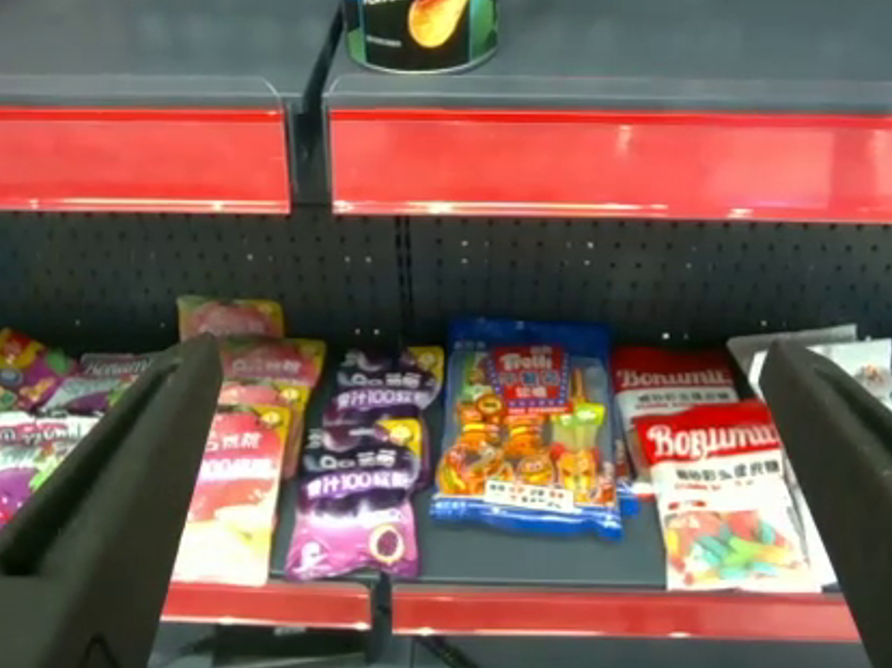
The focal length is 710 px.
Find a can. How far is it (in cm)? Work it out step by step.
Pixel: (416, 33)
Edge pixels: (345, 33), (496, 33)
Span in pixels = 496 − 345 = 151 px
Physical span ≈ 6.3 cm
Distance = focal length × physical span / span in pixels = 710 × 6.3 / 151 = 29.6 cm
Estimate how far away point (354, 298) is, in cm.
73.7
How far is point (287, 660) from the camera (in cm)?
88.0
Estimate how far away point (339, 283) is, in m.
0.726
